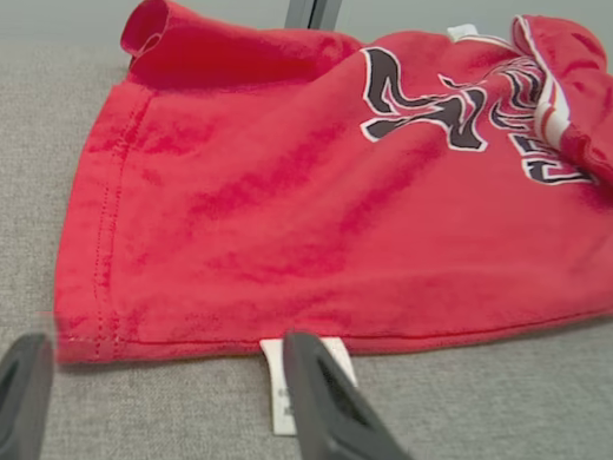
Distance of the surface at column 116, row 60 from the lens? (in centimeters) No need to be exact. Just the number. 35
Estimate the true distance between the surface at column 116, row 60 and the surface at column 559, row 93. (in centimeters) No need to be exact. Just the number. 25
The surface at column 119, row 260 — depth? (in centimeters) No need to be exact. Just the number. 18
How far into the scene is the surface at column 473, row 345, counting from the camera? (in centimeters) No need to be exact. Just the number. 21
Pick the nearer of the surface at column 578, row 236 and the surface at column 559, row 93. surface at column 578, row 236
